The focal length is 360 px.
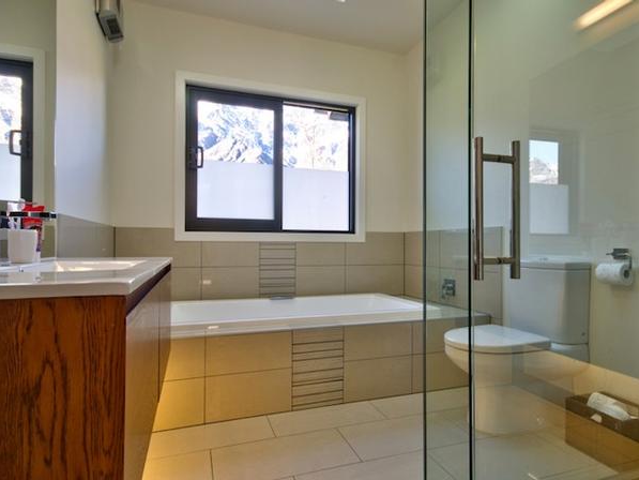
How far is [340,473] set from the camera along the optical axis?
4.82 ft

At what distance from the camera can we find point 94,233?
80.4 inches

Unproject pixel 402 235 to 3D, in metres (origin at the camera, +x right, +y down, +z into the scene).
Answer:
(0.75, -0.04, 3.25)

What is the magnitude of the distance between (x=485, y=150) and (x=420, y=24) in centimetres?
131

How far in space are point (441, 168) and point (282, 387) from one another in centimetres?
138

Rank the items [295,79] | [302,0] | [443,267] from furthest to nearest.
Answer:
[295,79]
[302,0]
[443,267]

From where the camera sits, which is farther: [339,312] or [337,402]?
[339,312]

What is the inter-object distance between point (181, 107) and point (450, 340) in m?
2.34

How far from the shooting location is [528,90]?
2041mm

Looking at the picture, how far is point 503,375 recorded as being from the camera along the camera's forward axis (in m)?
1.74

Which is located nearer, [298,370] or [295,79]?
[298,370]

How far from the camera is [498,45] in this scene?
2136mm

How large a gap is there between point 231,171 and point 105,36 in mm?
1136

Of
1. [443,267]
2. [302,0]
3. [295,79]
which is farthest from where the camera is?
[295,79]

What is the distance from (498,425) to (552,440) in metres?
0.24

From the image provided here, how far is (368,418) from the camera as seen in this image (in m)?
1.93

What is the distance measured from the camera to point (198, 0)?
97.5 inches

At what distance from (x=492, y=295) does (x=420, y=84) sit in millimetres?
1900

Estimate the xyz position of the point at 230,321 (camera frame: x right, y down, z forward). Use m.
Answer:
(-0.46, 0.42, 1.87)

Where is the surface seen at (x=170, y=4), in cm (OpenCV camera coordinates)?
(-104, -165, 254)

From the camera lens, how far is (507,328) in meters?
2.02

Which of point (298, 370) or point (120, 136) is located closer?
point (298, 370)

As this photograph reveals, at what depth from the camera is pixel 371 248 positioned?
3.15 m
